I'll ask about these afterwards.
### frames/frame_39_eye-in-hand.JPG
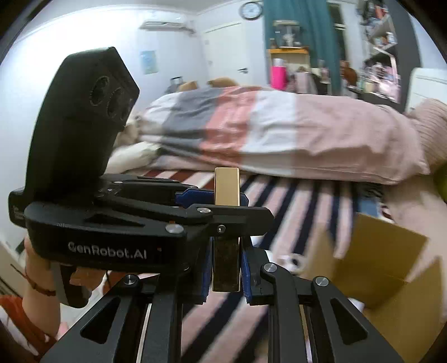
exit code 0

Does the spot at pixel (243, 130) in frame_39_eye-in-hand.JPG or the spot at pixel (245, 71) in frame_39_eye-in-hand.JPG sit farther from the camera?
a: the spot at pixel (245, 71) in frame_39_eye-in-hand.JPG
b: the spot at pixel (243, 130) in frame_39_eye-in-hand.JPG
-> a
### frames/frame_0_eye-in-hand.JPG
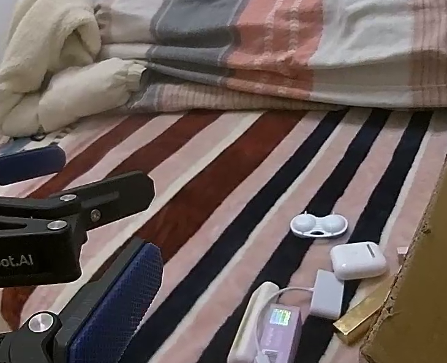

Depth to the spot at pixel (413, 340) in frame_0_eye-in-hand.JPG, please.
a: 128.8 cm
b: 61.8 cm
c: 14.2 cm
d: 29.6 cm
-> c
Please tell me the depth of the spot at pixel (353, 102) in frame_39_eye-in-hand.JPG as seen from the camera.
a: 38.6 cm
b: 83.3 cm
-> a
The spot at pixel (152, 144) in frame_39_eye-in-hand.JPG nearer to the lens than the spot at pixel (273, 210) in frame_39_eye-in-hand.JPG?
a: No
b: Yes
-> a
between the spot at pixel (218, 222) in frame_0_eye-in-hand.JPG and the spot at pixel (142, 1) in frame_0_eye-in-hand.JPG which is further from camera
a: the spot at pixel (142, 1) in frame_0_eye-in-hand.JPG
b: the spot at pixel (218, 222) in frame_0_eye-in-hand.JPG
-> a
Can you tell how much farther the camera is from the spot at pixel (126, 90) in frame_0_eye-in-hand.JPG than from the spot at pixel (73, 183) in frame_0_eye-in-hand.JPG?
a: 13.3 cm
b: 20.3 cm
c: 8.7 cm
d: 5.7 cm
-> a
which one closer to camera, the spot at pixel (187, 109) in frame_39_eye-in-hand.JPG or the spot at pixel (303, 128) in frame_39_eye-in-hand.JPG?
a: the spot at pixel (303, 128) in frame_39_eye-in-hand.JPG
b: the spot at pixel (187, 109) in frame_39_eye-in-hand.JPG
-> a
